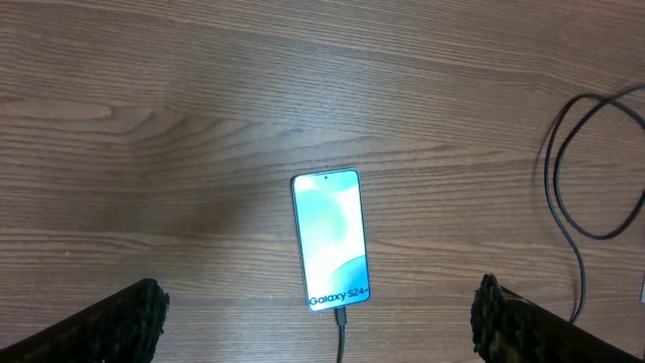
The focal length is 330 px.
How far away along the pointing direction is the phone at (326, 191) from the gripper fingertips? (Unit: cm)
25 cm.

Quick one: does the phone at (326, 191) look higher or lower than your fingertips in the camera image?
Higher.

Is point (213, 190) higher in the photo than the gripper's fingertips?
Yes.

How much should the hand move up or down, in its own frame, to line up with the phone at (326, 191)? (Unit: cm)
Down by 10 cm.

